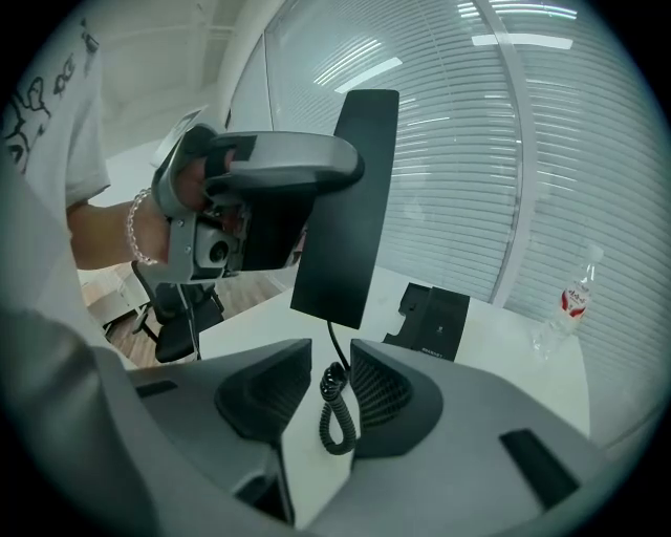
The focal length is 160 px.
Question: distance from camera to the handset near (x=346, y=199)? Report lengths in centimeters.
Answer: From the viewpoint of this photo, the handset near (x=346, y=199) is 11 centimeters away.

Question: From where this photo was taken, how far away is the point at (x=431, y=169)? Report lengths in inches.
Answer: The estimated depth of the point at (x=431, y=169) from the camera is 14 inches.

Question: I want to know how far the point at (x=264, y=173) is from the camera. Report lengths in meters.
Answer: Along the camera's viewing axis, the point at (x=264, y=173) is 0.10 meters out.

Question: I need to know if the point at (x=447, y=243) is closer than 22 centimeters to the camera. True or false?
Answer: False

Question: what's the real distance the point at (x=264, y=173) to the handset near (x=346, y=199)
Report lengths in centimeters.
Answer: The real-world distance between the point at (x=264, y=173) and the handset near (x=346, y=199) is approximately 6 centimeters.

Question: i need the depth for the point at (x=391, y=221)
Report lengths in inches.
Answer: The range from the camera to the point at (x=391, y=221) is 20 inches.

